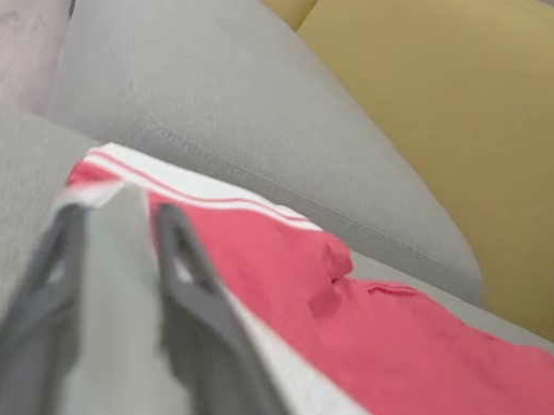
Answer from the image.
Between pixel [422, 303] and pixel [45, 144], the one more in the foreground is pixel [45, 144].
The actual distance between pixel [299, 79] and pixel [45, 26] is close to 0.90 meters.
In camera coordinates, pixel [299, 79] has a depth of 0.90 meters.
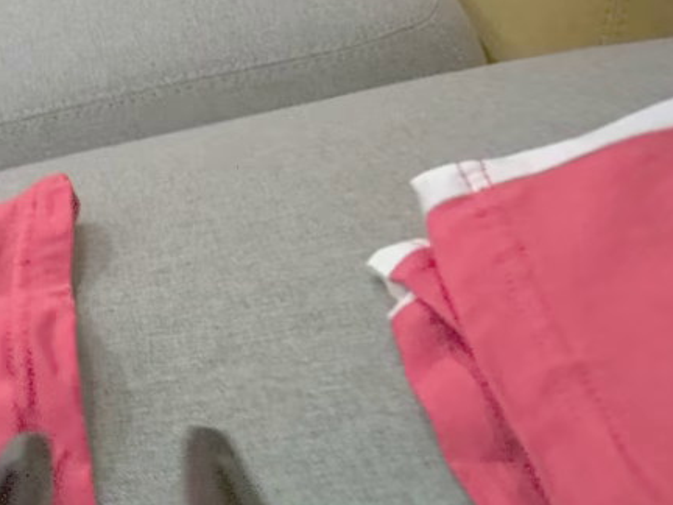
Between pixel [665, 430] and pixel [193, 117], the one more in the foreground is pixel [665, 430].
The actual distance between pixel [665, 430] and pixel [642, 123] is close to 0.09 meters.
In camera coordinates, pixel [645, 348] has a depth of 0.17 meters.
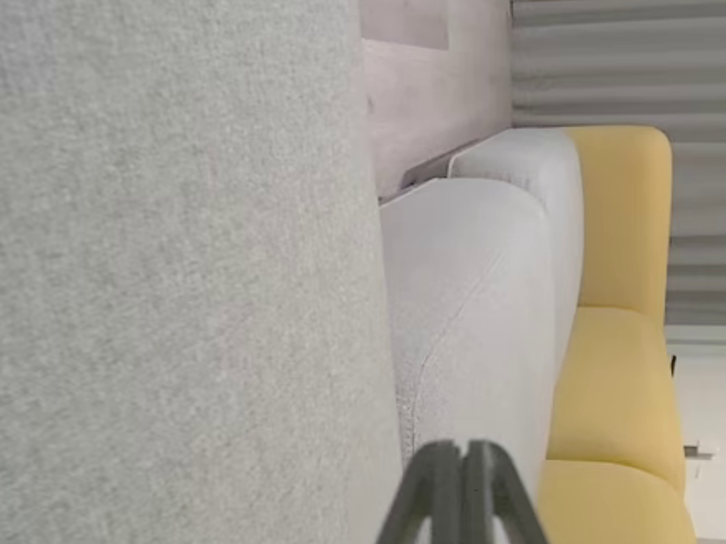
Between pixel [702, 383] and pixel [48, 249], the one more in the foreground is pixel [48, 249].
The actual distance between pixel [429, 61] and pixel [703, 104] is close to 1.88 meters.
In camera coordinates, pixel [438, 208] has a depth of 1.23 meters.
